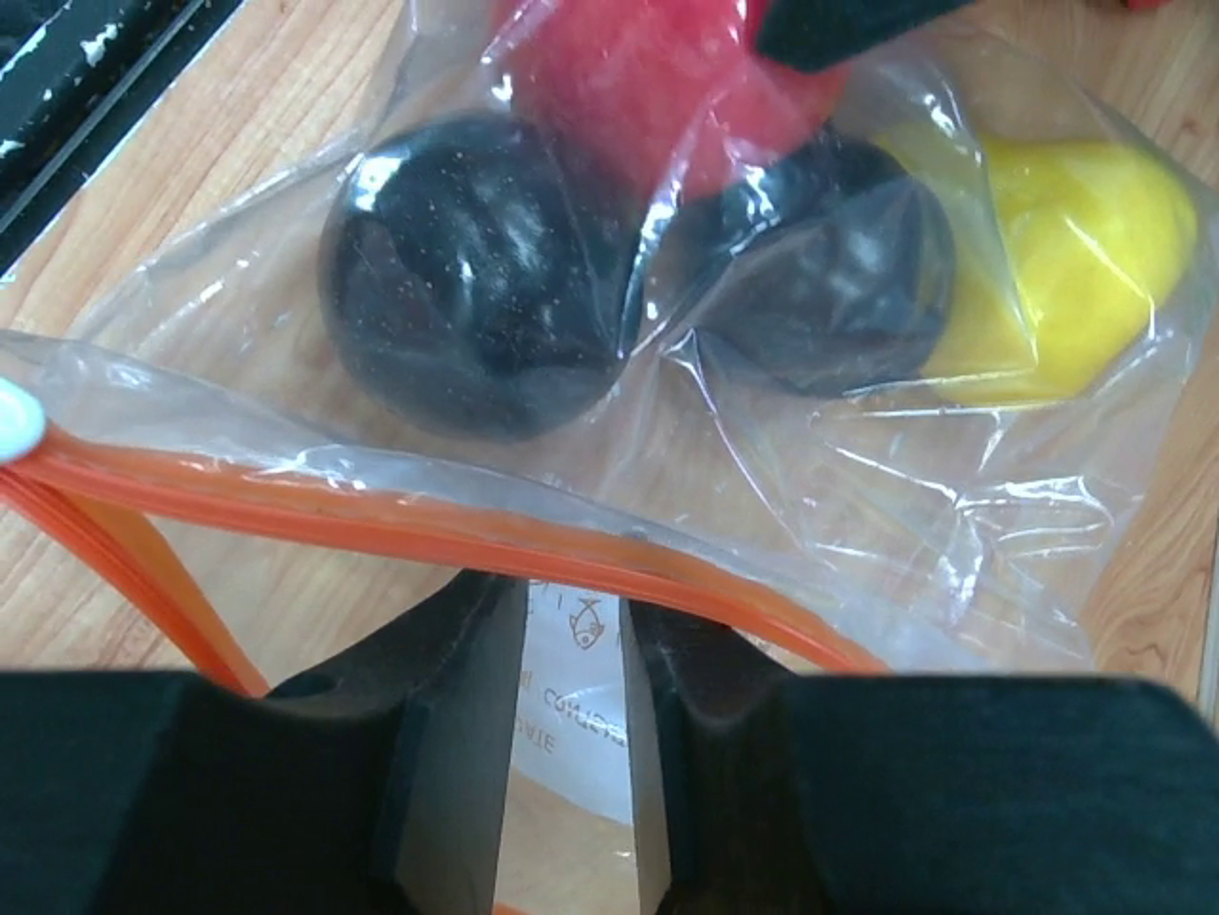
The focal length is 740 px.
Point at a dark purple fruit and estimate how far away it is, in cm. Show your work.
Position in the image: (480, 305)
Edge pixels: (477, 435), (483, 113)
Size in pixels = √((483 - 477)² + (435 - 113)²) = 322 px
Actual size ≈ 6.5 cm
Depth = focal length · actual size / size in pixels = 740 · 6.5 / 322 = 14.9 cm
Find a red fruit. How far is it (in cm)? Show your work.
Position in the image: (658, 84)
Edge pixels: (515, 101), (835, 101)
Size in pixels = 835 - 515 = 320 px
Actual size ≈ 6.7 cm
Depth = focal length · actual size / size in pixels = 740 · 6.7 / 320 = 15.5 cm
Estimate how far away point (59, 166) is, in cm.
15.5
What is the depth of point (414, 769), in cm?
7.0
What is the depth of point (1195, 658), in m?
0.299
